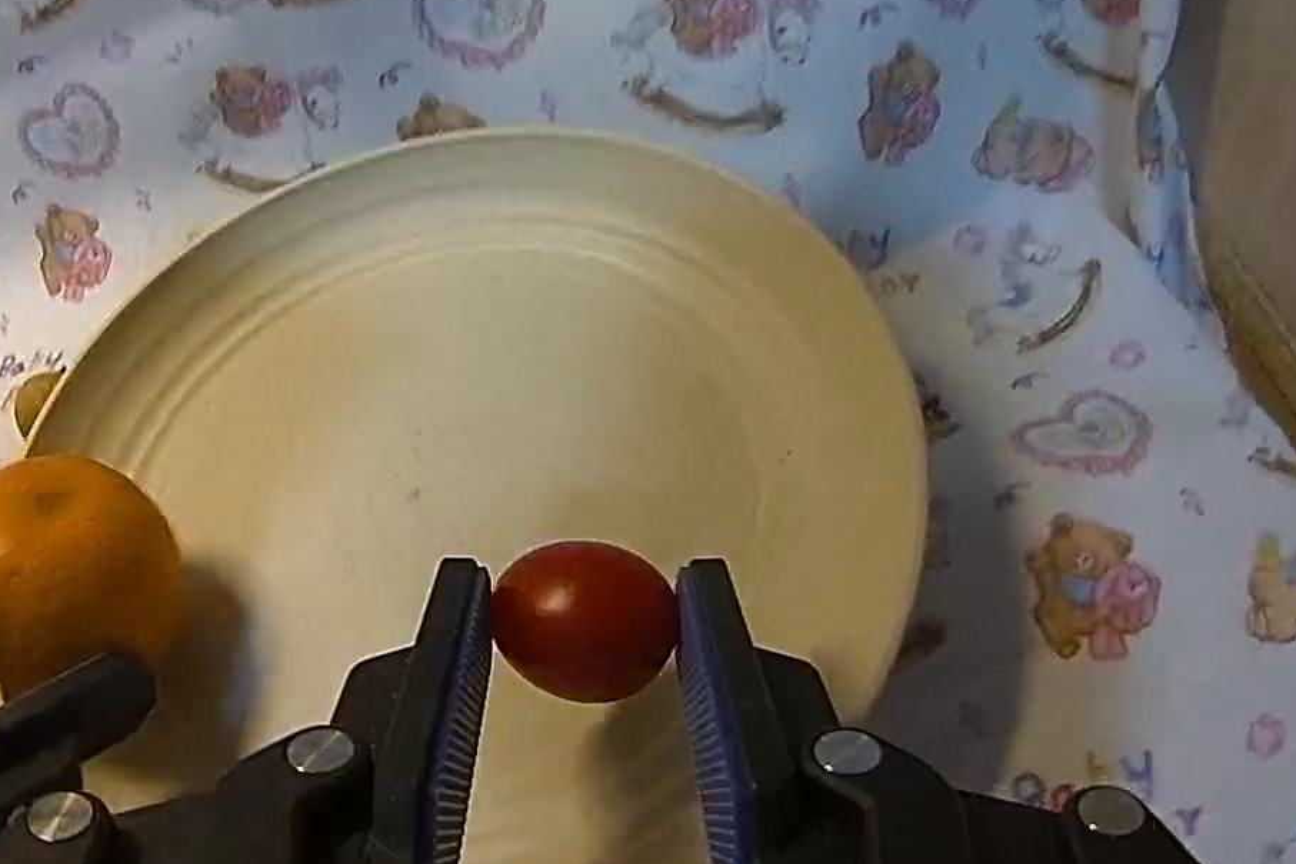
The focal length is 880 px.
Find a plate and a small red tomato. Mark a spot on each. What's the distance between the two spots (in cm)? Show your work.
Plate: at (490, 346), depth ≈ 20.1 cm
Small red tomato: at (585, 617), depth ≈ 11.4 cm
Offset in the image plane ≈ 4.3 cm
Depth offset = 20.1 - 11.4 = 8.7 cm
Straight-line distance = √(offset in the image plane² + depth offset²) = √(4.3² + 8.7²) = 9.7 cm
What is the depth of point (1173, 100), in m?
0.209
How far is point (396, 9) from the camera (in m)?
0.220
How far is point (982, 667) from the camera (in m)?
0.150
